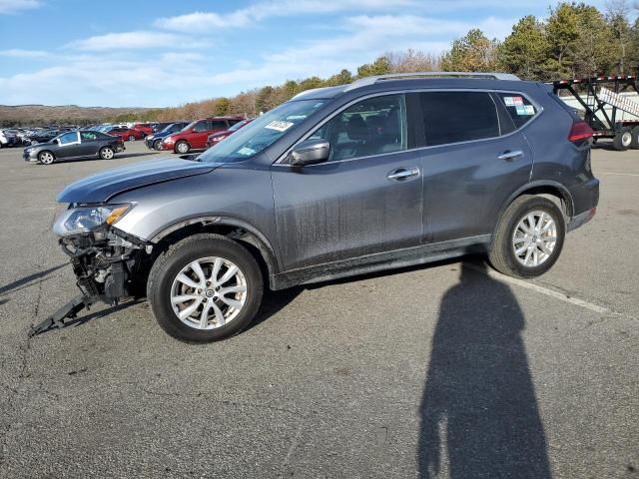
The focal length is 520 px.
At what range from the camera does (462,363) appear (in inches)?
135

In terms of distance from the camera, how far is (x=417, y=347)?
3.68 meters

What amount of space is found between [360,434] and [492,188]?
2.74m

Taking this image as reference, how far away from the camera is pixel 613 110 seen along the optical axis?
58.1 feet

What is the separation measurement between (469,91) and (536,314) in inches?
81.3

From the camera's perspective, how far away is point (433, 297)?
4598 millimetres

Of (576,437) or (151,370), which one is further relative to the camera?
(151,370)

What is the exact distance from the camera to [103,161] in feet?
82.7

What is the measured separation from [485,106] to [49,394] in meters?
4.18

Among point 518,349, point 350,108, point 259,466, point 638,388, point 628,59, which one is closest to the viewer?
point 259,466

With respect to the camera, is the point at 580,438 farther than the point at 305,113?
No

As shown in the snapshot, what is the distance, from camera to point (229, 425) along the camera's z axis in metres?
2.88

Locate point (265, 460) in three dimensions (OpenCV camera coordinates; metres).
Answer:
(-0.27, 1.10, 2.58)

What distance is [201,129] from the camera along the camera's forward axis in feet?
86.3

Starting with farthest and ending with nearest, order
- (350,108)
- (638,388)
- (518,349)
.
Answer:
1. (350,108)
2. (518,349)
3. (638,388)

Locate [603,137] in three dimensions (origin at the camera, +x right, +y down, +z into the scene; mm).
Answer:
(9812, -3535, 17891)

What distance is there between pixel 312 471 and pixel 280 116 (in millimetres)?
3147

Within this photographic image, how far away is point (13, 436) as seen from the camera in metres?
2.85

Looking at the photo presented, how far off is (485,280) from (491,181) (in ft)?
3.24

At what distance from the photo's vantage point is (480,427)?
2.76 m

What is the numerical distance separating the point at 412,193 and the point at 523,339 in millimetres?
1423

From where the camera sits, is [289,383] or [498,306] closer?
[289,383]

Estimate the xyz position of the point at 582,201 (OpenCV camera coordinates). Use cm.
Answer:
(261, -38, 514)
